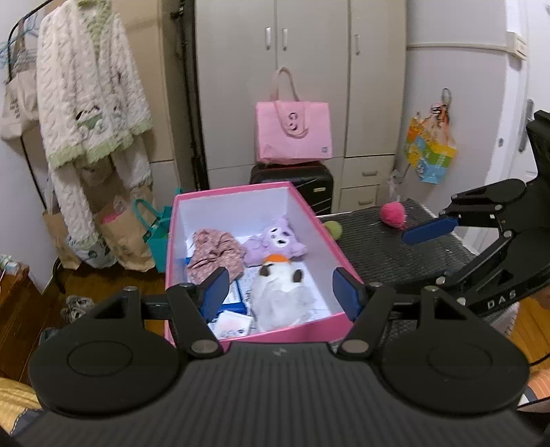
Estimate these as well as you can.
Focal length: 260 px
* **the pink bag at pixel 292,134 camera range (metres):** 1.04
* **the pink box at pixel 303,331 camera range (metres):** 0.22
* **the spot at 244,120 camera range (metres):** 1.08
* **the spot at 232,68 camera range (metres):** 0.95
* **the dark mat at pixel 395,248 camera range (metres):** 0.47
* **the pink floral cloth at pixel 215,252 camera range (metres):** 0.37
